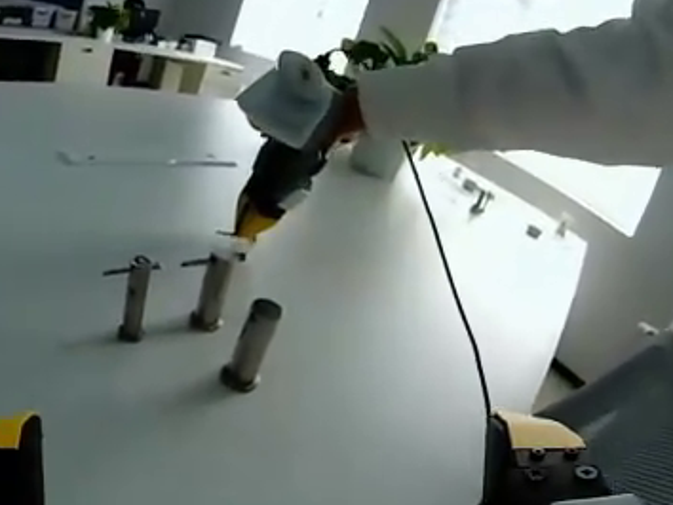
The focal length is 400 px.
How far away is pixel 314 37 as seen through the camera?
3.30 m

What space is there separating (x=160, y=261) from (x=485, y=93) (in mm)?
319

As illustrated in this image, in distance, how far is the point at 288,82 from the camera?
29.6 cm

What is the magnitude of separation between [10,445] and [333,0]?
3.82 meters

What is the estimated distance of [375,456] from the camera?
0.25 meters

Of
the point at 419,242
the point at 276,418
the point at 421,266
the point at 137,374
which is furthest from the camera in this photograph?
the point at 419,242

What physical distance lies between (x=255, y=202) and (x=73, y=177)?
0.24m

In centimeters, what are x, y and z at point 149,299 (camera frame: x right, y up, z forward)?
(-14.7, -3.8, 29.3)

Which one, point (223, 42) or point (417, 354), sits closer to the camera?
point (417, 354)

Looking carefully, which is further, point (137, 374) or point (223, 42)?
point (223, 42)

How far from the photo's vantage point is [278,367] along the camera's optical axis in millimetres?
290

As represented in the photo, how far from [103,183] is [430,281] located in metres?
0.44

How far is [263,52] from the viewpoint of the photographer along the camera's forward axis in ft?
12.21

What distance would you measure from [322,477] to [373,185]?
2.427 ft

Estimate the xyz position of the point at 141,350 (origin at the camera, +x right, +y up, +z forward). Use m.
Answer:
(-0.130, -0.068, 0.246)

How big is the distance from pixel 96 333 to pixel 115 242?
0.13m

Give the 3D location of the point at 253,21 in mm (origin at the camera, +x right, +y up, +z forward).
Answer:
(-787, 2490, 3762)

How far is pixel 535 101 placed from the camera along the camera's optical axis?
10.76 inches

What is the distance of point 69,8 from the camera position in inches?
138.54

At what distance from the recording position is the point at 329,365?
31.5 centimetres

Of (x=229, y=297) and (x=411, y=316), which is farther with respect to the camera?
(x=411, y=316)

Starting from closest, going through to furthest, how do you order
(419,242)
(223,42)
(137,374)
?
(137,374)
(419,242)
(223,42)

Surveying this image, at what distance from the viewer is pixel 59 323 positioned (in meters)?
0.23
